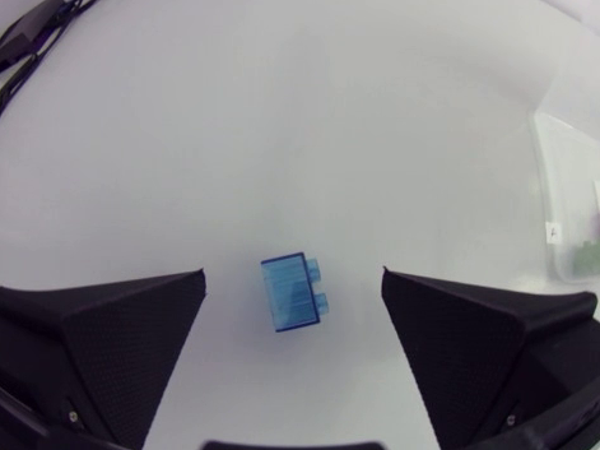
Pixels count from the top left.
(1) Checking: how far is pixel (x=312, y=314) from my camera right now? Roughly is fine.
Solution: 12 centimeters
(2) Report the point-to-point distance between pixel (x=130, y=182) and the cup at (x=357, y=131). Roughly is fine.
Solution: not found
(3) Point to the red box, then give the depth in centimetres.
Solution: red box not visible
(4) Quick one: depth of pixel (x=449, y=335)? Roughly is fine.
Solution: 7 centimeters
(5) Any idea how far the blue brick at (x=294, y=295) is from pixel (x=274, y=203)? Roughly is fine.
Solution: 6 centimeters
